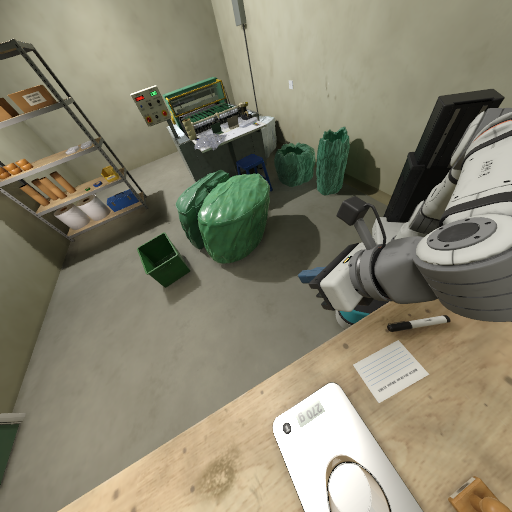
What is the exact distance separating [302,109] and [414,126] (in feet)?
4.945

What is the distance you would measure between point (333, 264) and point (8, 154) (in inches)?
173.31

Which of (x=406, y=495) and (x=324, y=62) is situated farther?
(x=324, y=62)

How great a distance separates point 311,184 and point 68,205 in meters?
3.509

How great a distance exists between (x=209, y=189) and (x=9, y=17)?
3.960 m

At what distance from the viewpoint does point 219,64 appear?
12.331 feet

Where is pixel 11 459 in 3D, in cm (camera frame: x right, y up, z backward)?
(-161.8, -134.6, -123.0)

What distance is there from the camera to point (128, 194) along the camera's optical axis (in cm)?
283.1

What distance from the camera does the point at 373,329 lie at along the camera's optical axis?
0.471 meters

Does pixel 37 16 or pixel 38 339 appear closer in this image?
pixel 38 339

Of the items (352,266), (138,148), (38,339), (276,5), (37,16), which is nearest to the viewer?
(352,266)

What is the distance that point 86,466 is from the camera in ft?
3.699

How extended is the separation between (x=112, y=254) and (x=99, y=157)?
9.425 feet

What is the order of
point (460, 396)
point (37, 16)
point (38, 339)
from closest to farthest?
point (460, 396) → point (38, 339) → point (37, 16)

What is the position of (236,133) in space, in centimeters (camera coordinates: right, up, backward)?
(-21.6, 136.0, -206.3)

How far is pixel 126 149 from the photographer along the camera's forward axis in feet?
13.046

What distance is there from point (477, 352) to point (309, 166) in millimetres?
2336

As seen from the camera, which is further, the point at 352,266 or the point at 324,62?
the point at 324,62

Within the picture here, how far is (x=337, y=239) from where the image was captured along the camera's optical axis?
1.804m

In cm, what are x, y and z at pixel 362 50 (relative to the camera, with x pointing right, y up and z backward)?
(89.0, 171.7, -155.3)

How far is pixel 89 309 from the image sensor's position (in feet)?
6.241

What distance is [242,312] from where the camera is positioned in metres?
1.538

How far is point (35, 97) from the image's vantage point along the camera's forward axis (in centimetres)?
190.6
